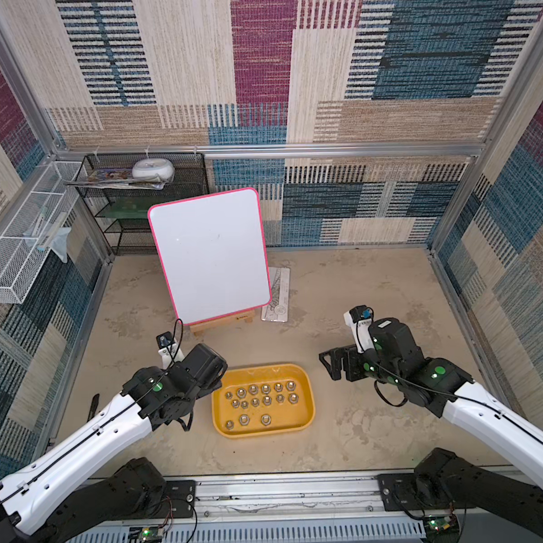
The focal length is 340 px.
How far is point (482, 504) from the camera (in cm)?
57.2
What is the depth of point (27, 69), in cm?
80.0
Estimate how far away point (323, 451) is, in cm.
81.6
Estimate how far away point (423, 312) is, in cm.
106.0
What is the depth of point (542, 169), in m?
0.792
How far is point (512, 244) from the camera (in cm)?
89.5
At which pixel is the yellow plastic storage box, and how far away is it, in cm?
(266, 399), 87.8 cm
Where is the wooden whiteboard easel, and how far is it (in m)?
(253, 316), 1.016 m
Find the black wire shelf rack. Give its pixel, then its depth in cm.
(120, 189), 81.4 cm
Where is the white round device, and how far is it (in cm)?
(159, 169), 90.1 cm
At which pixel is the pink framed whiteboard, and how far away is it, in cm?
(216, 253), 89.3 cm
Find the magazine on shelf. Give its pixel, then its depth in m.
(101, 179), 0.925 m
